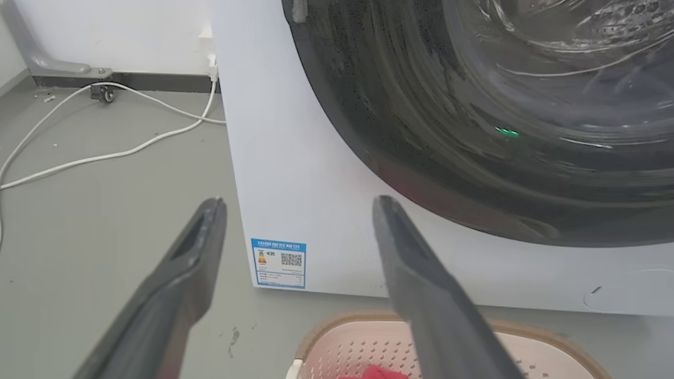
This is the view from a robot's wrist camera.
For this image, determine the depth of pixel (89, 201). Answer in cm. Answer in JSON.
Answer: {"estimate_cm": 70.2}
Do you think pixel (11, 134) or pixel (255, 95) is closer to the camera? Answer in JSON.
Answer: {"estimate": "pixel (255, 95)"}
camera to pixel (572, 322) distance pls
Answer in cm. Answer in JSON.
Answer: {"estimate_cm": 56.1}
Tell me the distance between pixel (255, 95) and pixel (360, 335). Answer in cm. Answer in JSON.
Answer: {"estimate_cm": 27.6}
How far into the scene is pixel (360, 335), counting from the camera in cm? Answer in JSON.
Answer: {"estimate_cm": 41.2}
Tell me how far into the scene pixel (142, 32) sits, measured from the camera. Answer in cm. Answer in JSON.
Answer: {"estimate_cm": 90.5}
